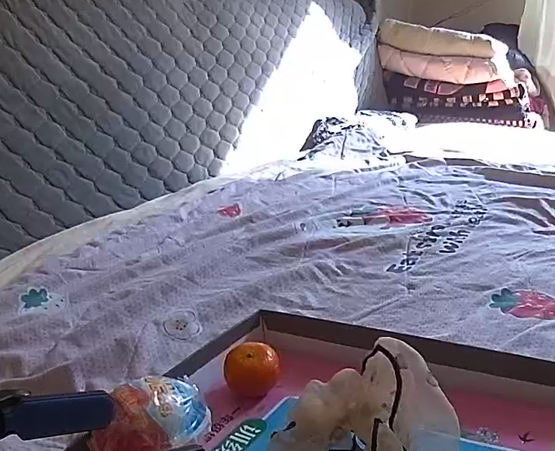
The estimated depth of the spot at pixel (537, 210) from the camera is 61.8 cm.
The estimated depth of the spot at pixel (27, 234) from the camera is 75.0 cm.
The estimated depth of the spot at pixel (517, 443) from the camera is 22.9 cm.
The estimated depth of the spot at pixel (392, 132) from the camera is 135.7 cm.
